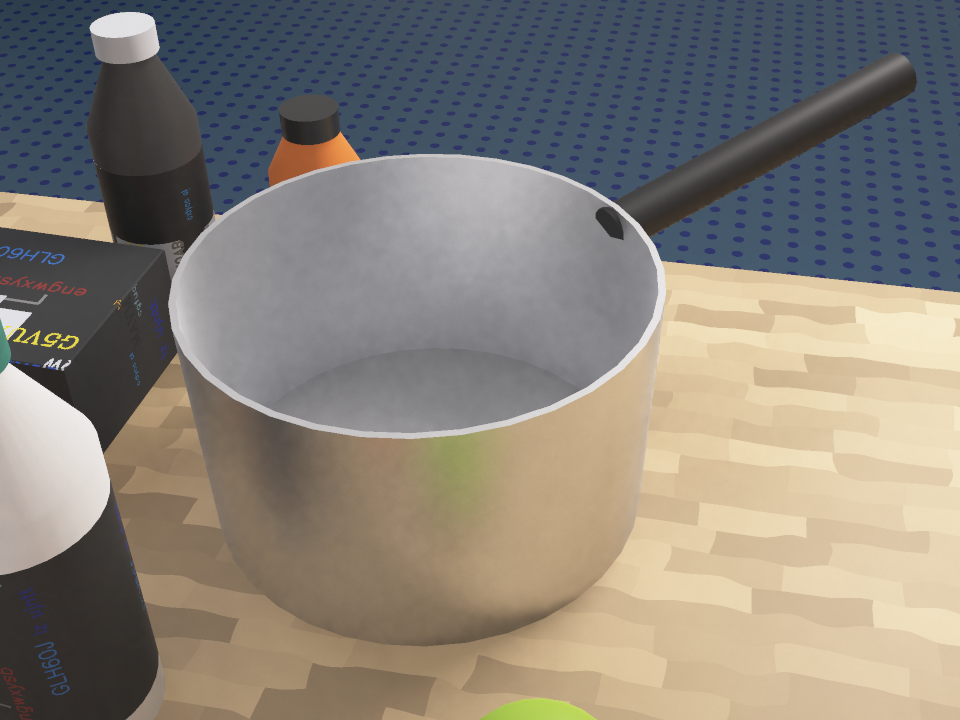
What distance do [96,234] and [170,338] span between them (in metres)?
0.142

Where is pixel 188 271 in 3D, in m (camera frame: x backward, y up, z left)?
(-0.509, 0.037, 0.121)

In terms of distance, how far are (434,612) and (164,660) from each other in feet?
0.363

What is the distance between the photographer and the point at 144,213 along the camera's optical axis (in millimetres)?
612

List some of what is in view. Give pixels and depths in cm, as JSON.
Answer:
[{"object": "bottle", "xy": [146, 142], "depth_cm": 58.9}]

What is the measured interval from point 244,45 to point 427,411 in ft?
6.514

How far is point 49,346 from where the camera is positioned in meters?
0.553

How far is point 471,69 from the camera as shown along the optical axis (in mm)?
2325

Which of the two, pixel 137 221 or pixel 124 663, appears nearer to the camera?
pixel 124 663

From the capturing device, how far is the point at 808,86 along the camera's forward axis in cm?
224.7

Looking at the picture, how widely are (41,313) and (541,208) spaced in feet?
0.783

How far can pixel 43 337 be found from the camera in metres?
0.558

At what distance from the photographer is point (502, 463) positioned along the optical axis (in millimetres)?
436

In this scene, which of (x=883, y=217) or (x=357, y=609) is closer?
(x=357, y=609)

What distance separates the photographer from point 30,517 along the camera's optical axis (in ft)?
1.239

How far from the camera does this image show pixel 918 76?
227.3cm

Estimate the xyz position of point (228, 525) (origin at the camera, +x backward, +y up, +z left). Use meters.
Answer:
(-0.513, -0.069, 0.105)
